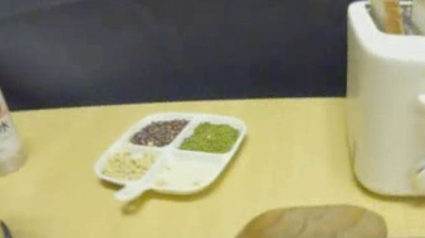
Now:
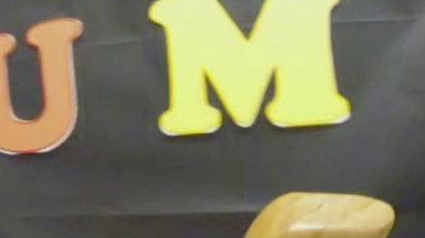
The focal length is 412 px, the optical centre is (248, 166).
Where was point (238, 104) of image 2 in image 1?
out of view
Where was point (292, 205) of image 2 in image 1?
moved
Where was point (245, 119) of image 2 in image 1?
out of view
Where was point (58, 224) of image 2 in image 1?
[53, 21]
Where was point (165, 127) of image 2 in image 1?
out of view
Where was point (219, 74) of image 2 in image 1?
out of view
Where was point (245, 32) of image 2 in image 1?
out of view
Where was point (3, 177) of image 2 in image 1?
out of view
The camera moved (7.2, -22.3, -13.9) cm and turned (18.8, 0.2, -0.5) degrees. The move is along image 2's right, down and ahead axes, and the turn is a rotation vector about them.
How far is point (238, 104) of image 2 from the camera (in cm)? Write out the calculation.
Match in image 1: out of view, so can't triangulate
Estimated depth ≈ 77.3 cm
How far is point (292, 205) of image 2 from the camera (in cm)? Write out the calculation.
Match in image 1: it moved, so can't triangulate
Estimated depth ≈ 9.0 cm
